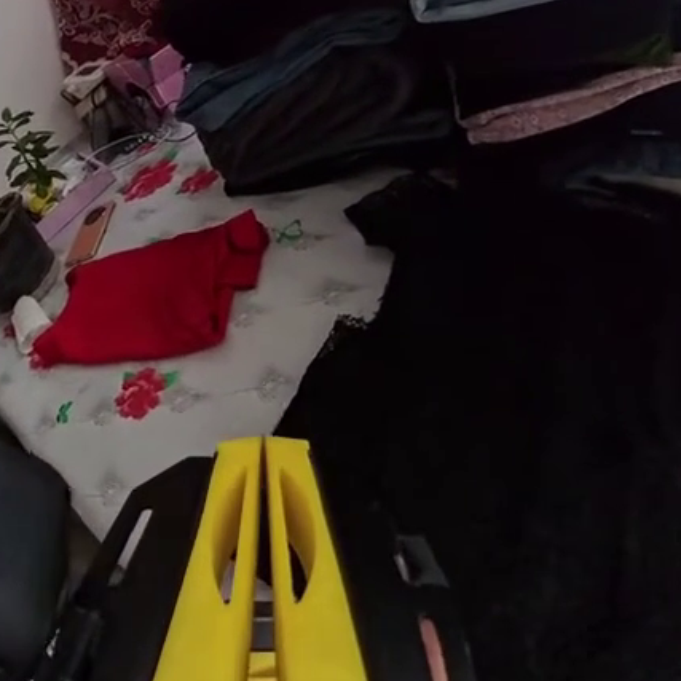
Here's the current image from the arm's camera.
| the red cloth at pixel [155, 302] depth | 58.5 cm |
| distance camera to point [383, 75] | 51.2 cm |
